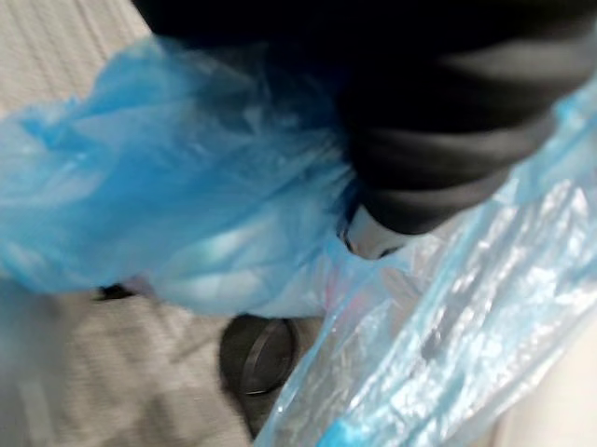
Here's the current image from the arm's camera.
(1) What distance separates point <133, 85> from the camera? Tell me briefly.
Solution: Point <133, 85> is at a depth of 2.5 in.
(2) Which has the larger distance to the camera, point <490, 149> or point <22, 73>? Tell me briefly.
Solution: Of the pair point <490, 149> and point <22, 73>, the one farther out is point <22, 73>.
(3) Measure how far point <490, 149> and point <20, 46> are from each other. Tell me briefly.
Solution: The actual distance between point <490, 149> and point <20, 46> is close to 28.7 in.
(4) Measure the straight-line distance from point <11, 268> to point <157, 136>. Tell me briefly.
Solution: The distance separating point <11, 268> and point <157, 136> is roughly 2.4 in.
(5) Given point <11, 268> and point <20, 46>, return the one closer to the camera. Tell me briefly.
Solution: Comparing point <11, 268> with point <20, 46>, the nearer to the camera is point <11, 268>.
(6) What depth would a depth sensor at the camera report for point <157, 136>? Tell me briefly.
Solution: Measured from the camera, point <157, 136> is 2.7 in away.
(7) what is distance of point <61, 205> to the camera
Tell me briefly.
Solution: In camera coordinates, point <61, 205> has a depth of 3.0 in.
